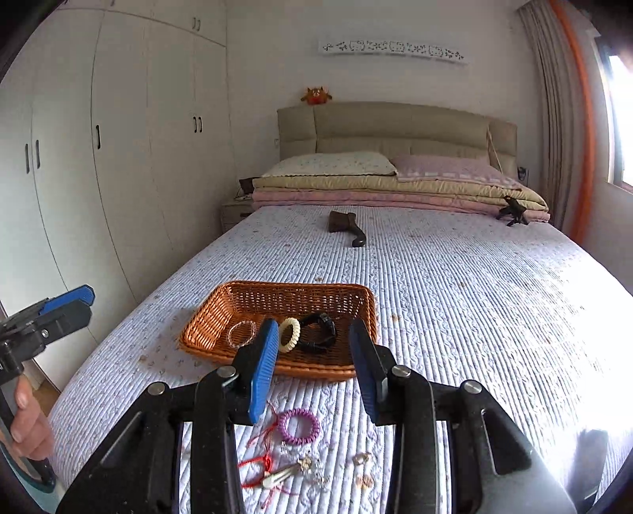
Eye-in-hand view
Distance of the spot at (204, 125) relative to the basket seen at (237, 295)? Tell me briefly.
About 164.2 cm.

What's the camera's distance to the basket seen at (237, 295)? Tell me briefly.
About 45.6 cm from the camera.

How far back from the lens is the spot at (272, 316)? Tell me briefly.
Maybe 43.8 cm.

